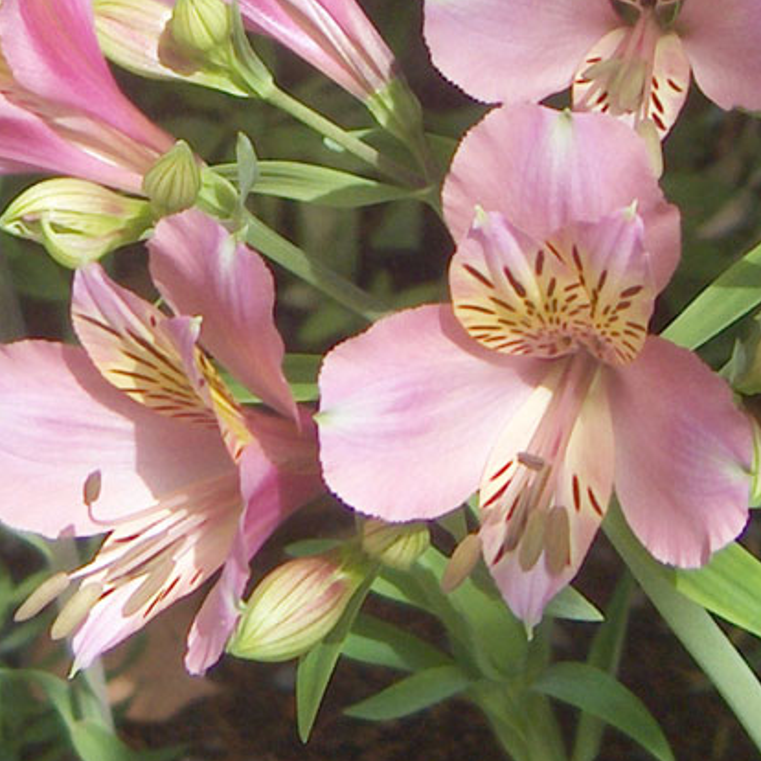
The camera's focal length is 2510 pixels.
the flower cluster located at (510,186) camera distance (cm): 25
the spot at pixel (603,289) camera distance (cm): 25
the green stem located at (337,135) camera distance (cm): 27
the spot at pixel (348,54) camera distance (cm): 28
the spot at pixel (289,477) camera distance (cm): 27
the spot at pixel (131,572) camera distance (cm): 27
